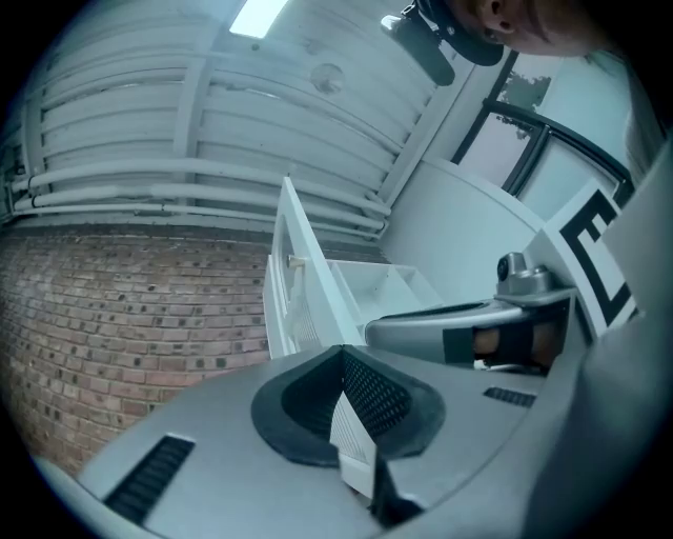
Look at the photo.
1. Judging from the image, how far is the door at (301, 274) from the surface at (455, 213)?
1.42 meters
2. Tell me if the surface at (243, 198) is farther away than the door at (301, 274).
Yep
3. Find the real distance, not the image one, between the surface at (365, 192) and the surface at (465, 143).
1.26 meters
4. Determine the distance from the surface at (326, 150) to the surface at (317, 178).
0.27 meters
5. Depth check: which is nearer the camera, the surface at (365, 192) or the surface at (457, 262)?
The surface at (457, 262)
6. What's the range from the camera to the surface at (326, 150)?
1.18 meters
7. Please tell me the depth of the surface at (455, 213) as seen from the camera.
1.10 meters
